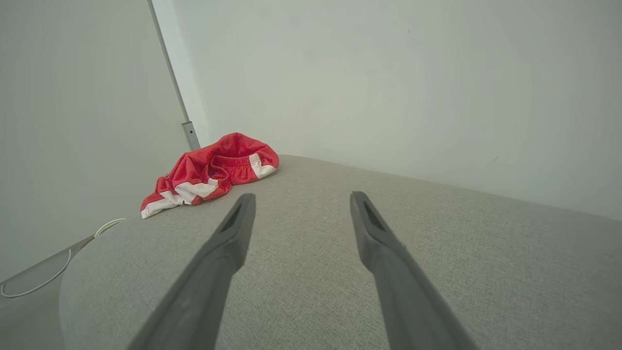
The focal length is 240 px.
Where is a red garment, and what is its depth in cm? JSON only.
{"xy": [214, 173], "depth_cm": 45.9}
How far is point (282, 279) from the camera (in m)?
0.236
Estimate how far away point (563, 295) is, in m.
0.180
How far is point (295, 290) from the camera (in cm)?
22.2
